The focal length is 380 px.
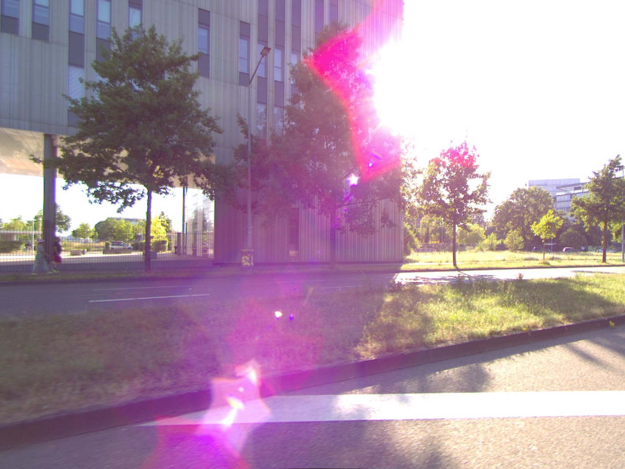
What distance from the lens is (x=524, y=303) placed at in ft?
23.6

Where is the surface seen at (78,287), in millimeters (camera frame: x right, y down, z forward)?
(-7352, 1594, 12384)

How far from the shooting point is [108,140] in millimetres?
16517

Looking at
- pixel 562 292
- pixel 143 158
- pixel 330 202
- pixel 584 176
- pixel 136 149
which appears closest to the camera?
pixel 562 292

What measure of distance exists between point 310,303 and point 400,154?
52.8 ft

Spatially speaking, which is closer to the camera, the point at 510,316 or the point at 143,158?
the point at 510,316

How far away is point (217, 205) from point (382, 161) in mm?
11742

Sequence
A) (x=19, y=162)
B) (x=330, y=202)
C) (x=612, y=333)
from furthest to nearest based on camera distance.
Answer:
(x=19, y=162)
(x=330, y=202)
(x=612, y=333)

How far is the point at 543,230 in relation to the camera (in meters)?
31.6

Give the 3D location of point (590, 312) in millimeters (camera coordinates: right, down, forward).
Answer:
(5076, 1371, 6832)

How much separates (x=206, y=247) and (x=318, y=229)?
329 inches

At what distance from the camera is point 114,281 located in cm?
1450

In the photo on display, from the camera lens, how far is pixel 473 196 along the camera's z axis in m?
26.3

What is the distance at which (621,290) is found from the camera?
9.25 meters

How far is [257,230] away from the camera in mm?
27055

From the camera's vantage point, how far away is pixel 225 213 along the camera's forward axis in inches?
1028

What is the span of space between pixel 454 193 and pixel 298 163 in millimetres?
12585

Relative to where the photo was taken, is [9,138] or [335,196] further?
[9,138]

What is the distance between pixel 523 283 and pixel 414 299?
450 cm

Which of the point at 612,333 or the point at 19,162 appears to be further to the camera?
the point at 19,162

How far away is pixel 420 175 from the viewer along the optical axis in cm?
2629

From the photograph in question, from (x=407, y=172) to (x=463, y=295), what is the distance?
48.4 feet

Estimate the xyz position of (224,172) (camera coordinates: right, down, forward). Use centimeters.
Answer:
(-414, -283, 1837)
